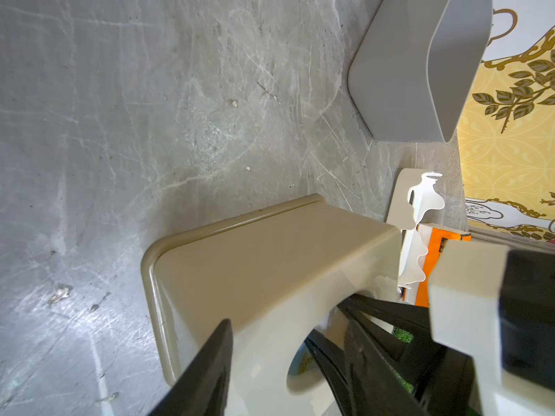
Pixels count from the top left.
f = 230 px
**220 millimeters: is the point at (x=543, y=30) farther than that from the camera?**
Yes

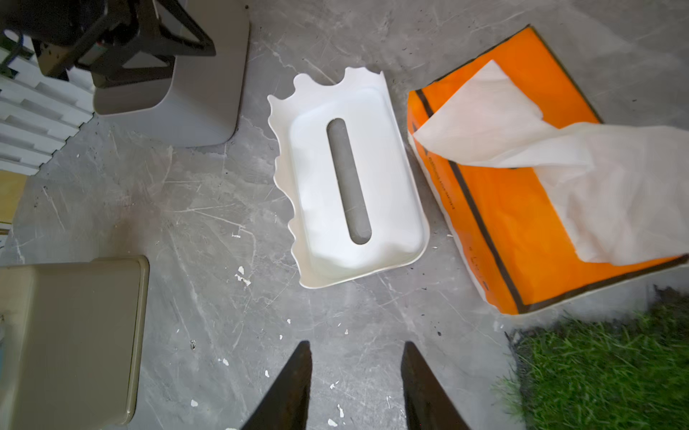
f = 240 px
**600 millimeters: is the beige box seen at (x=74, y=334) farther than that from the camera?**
No

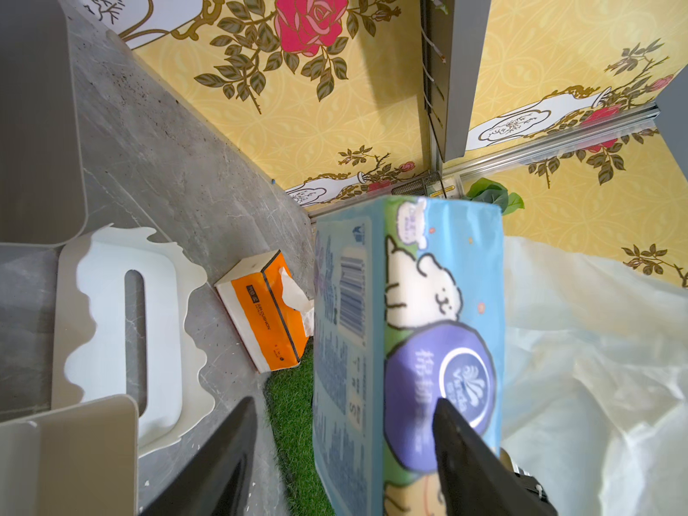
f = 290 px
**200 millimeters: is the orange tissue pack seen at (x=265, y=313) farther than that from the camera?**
Yes

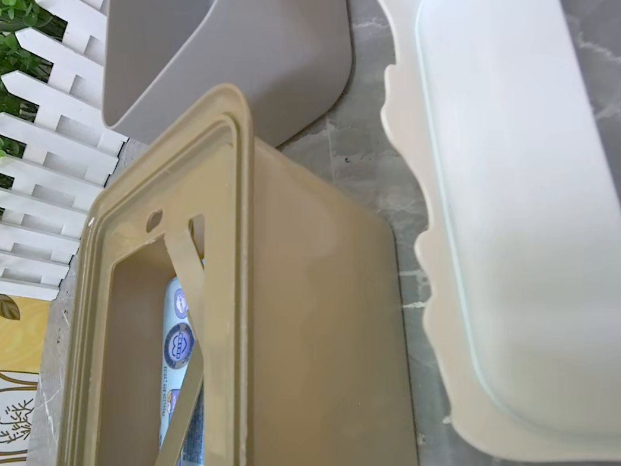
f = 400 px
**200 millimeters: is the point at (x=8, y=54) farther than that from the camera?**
Yes

